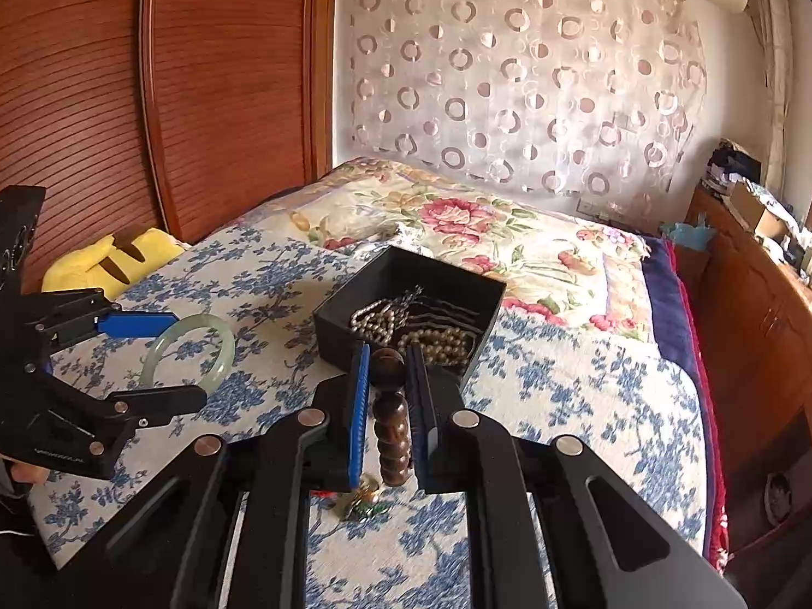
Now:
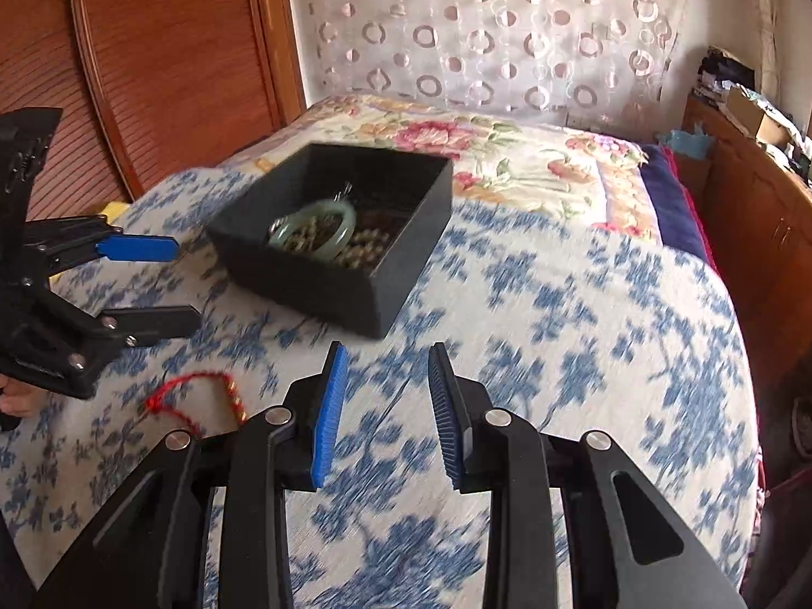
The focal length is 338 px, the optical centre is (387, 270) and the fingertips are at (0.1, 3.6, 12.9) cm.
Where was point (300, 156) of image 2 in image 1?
[382, 259]
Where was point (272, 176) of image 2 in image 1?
[362, 274]
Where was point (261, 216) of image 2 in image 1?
[350, 306]
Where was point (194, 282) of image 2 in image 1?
[279, 349]
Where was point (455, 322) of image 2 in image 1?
[498, 408]
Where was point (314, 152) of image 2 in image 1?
[394, 256]
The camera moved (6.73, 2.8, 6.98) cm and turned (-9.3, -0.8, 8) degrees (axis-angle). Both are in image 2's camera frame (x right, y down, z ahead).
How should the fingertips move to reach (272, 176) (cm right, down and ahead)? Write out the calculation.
Same point in image 1: (362, 274)
Lens distortion: too large to triangulate
Depth: about 24.1 cm
Right of the camera: about -8.8 cm
Down from the camera: about -7.2 cm
From the fingertips = (right, down, depth) - fingertips = (-8.8, -7.2, 24.1) - (0.1, 3.6, 12.9) = (-8.9, -10.8, 11.2) cm
Between the fingers? no
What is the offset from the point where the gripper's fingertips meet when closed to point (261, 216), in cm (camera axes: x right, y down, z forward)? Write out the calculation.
Same point in image 1: (350, 306)
Lens distortion: too large to triangulate
Depth: about 24.1 cm
Right of the camera: about -9.6 cm
Down from the camera: about -4.1 cm
From the fingertips = (right, down, depth) - fingertips = (-9.6, -4.1, 24.1) - (0.1, 3.6, 12.9) = (-9.7, -7.7, 11.2) cm
Between the fingers? no
